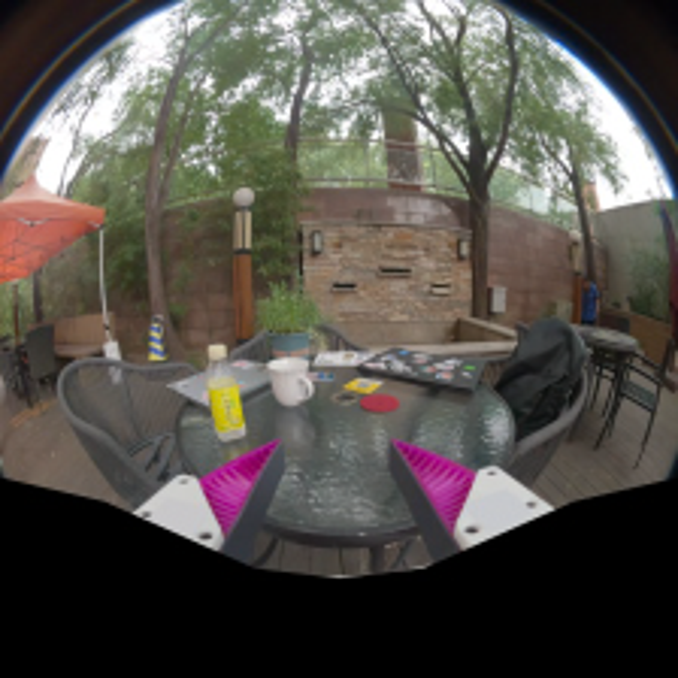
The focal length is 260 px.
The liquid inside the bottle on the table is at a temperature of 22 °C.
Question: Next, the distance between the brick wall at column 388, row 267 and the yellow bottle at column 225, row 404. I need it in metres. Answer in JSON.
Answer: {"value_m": 3.48}

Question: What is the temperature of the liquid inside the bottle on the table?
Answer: The temperature of the liquid is 22 °C.

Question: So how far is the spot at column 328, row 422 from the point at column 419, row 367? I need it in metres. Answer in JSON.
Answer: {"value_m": 0.36}

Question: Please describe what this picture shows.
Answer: The picture shows an outdoor patio with a glass-topped table holding several items, surrounded by chairs, trees and a wall, with a two-fingered gripper in the foreground.

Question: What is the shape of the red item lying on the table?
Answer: The red item is round and flat.

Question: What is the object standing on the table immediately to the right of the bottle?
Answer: It is a white mug.

